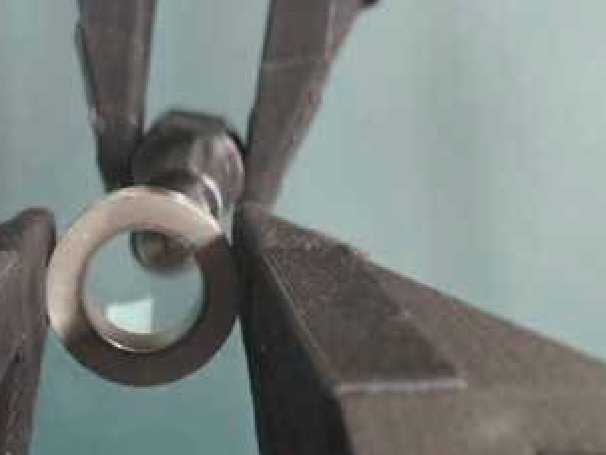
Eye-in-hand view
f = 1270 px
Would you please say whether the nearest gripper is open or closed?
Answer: Partly closed, with a gap between the jaws.
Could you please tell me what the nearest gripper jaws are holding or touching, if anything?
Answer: The nearest jaws are holding a silvery metal ring that looks like a washer.
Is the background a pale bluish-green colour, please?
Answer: Yes, the background is a pale bluish-green.
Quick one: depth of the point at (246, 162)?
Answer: 199 millimeters.
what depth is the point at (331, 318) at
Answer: 105 millimeters.
